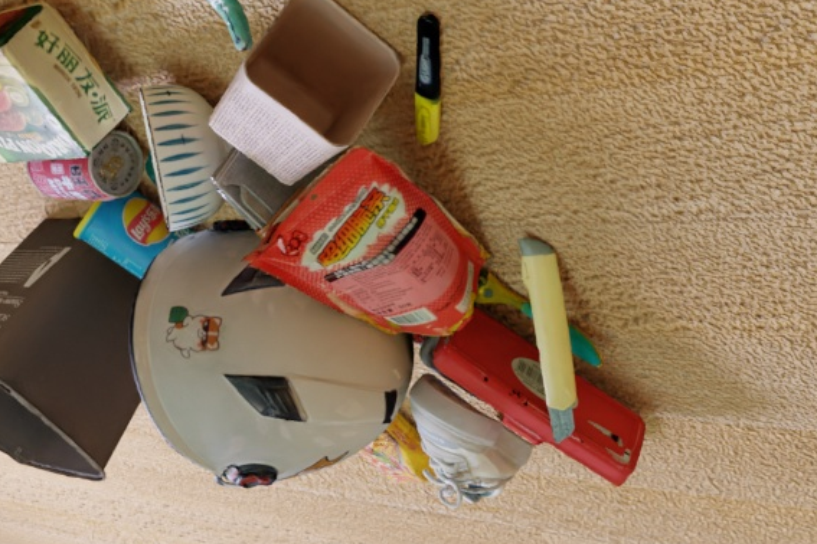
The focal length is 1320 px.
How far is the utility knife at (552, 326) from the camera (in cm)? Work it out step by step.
Edge pixels: (532, 235), (569, 437)
Actual size across the line of sight ≈ 16.3 cm
Size in the image = √((569 − 532)² + (437 − 235)²) = 205 px
Depth = focal length × actual size ÷ size in the image = 1320 × 16.3 ÷ 205 = 105.0 cm
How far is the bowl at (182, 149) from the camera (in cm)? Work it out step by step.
Edge pixels: (173, 83), (203, 226)
Actual size across the line of sight ≈ 11.8 cm
Size in the image = √((203 − 173)² + (226 − 83)²) = 146 px
Depth = focal length × actual size ÷ size in the image = 1320 × 11.8 ÷ 146 = 106.7 cm
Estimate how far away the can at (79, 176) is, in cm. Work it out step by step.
Edge pixels: (40, 192), (143, 152)
Actual size across the line of sight ≈ 10.1 cm
Size in the image = √((143 − 40)² + (192 − 152)²) = 110 px
Depth = focal length × actual size ÷ size in the image = 1320 × 10.1 ÷ 110 = 121.2 cm
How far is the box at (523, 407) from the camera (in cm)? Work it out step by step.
Edge pixels: (429, 340), (630, 475)
Actual size across the line of sight ≈ 21.0 cm
Size in the image = √((630 − 429)² + (475 − 340)²) = 242 px
Depth = focal length × actual size ÷ size in the image = 1320 × 21.0 ÷ 242 = 114.5 cm
